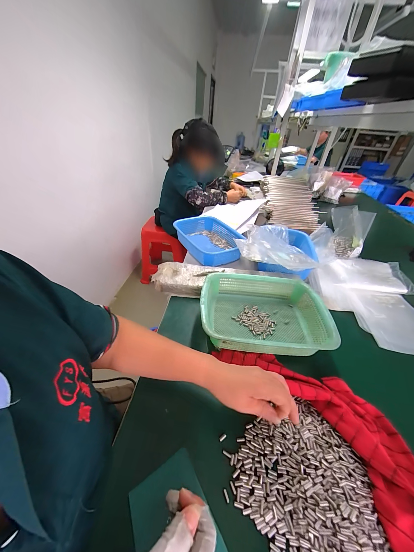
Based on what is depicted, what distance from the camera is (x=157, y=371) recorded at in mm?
348

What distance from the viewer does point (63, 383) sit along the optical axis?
212mm

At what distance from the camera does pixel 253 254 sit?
0.615 m

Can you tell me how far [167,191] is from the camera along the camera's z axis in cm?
124.1

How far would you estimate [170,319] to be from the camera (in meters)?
0.528

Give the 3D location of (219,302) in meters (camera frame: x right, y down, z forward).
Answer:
(0.036, 0.074, 0.565)

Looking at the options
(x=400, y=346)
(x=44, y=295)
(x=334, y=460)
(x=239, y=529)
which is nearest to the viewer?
(x=44, y=295)

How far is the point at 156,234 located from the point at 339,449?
1400 millimetres

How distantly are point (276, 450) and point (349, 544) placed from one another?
0.361 ft

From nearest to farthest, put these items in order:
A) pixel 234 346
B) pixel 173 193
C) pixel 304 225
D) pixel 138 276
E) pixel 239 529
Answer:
pixel 239 529 < pixel 234 346 < pixel 304 225 < pixel 173 193 < pixel 138 276

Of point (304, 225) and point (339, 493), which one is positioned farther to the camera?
point (304, 225)

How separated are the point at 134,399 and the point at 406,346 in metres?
0.653

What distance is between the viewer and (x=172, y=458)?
1.021 ft

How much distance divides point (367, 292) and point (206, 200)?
0.893 meters

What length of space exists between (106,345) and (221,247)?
586mm

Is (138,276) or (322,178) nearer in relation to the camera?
(322,178)

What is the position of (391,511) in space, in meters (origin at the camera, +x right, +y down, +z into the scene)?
(0.239, 0.305, 0.258)

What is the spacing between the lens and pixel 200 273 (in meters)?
0.630

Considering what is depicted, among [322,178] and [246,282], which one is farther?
[322,178]

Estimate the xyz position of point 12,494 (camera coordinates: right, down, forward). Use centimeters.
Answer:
(-13.4, 15.0, 13.7)

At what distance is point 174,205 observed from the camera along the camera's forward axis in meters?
1.273

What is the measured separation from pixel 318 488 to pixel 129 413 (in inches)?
12.08

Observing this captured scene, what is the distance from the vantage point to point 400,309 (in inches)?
24.52
